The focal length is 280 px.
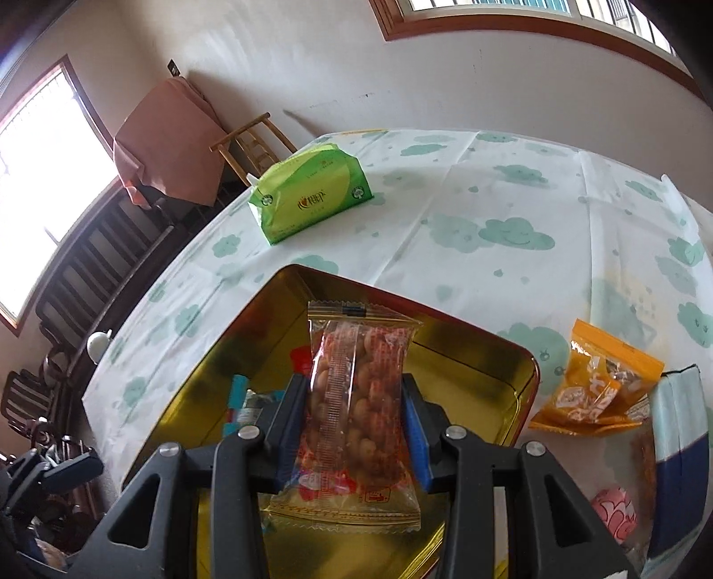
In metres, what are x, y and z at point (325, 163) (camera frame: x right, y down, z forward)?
(-0.027, -0.158, 0.268)

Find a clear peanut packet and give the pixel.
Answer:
[356, 392]

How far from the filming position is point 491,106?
0.712m

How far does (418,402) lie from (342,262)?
176 mm

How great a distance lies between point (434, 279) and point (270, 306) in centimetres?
12.4

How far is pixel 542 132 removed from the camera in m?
0.657

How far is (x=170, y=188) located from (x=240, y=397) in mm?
2082

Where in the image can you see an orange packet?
(597, 382)

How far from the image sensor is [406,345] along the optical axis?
0.381 ft

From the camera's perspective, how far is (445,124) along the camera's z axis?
89.4 cm

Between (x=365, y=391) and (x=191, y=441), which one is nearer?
(x=365, y=391)

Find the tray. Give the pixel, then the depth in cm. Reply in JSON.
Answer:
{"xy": [468, 351], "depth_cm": 13.7}

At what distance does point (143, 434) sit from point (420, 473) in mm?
288

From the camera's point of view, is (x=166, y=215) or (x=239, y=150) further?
(x=166, y=215)

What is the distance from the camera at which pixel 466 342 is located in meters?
0.132

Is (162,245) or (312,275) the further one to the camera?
(162,245)

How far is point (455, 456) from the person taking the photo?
6.8 cm

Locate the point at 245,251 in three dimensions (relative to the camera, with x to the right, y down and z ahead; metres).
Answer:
(-0.134, -0.072, 0.326)

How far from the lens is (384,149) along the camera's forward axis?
0.387m

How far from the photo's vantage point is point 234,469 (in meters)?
0.060

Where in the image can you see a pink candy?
(616, 511)
